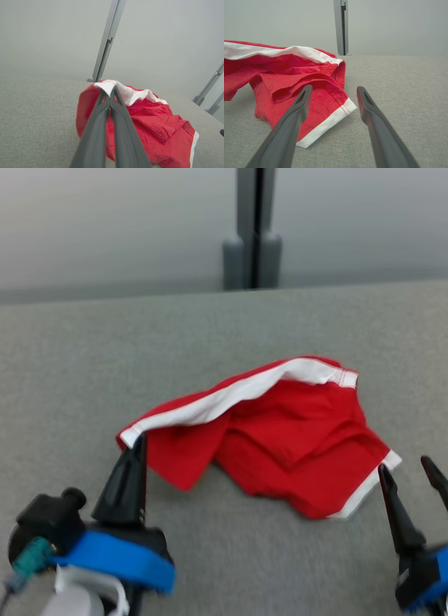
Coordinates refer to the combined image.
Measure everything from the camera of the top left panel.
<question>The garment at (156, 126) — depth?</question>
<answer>0.210 m</answer>
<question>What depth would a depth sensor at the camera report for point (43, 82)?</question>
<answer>0.330 m</answer>
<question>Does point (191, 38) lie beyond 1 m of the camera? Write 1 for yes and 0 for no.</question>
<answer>0</answer>
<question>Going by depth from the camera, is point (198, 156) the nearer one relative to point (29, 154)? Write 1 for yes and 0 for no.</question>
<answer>0</answer>
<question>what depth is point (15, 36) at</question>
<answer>0.491 m</answer>
